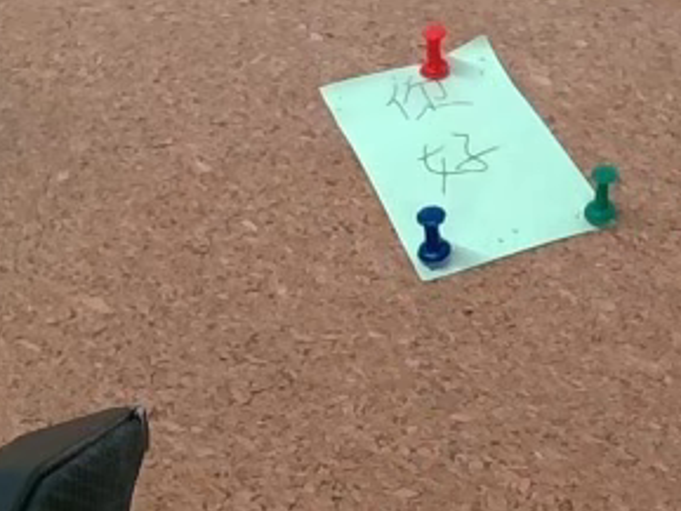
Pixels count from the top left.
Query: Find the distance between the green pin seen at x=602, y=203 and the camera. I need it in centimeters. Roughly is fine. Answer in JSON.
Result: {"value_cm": 22}
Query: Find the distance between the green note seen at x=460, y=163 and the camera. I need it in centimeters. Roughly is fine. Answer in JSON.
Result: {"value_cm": 24}
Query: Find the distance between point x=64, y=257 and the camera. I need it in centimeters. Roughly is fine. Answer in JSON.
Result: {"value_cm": 22}
